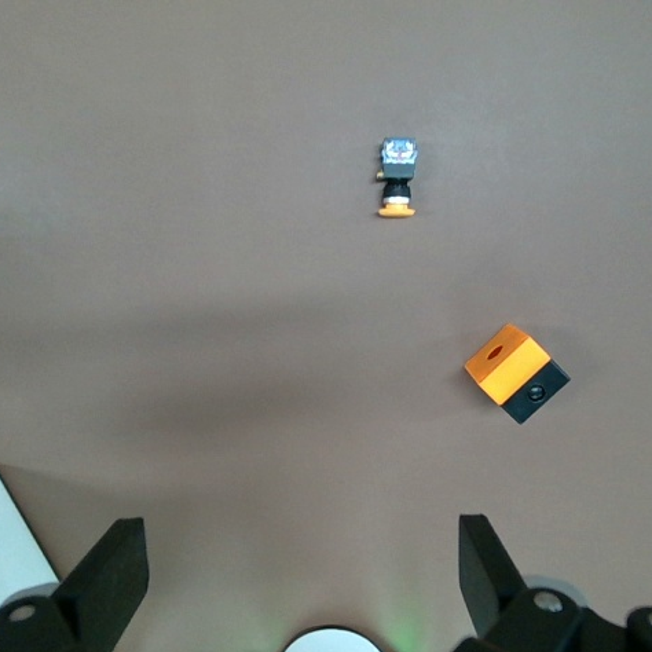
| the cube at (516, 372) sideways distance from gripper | 197 millimeters to the right. |
